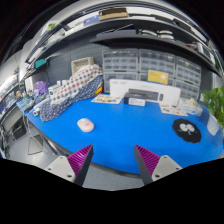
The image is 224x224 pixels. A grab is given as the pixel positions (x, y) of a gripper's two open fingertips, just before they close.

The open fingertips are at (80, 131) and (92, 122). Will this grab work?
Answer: Yes

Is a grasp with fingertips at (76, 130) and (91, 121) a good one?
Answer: Yes

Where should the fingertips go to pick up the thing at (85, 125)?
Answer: [[76, 129], [96, 125]]

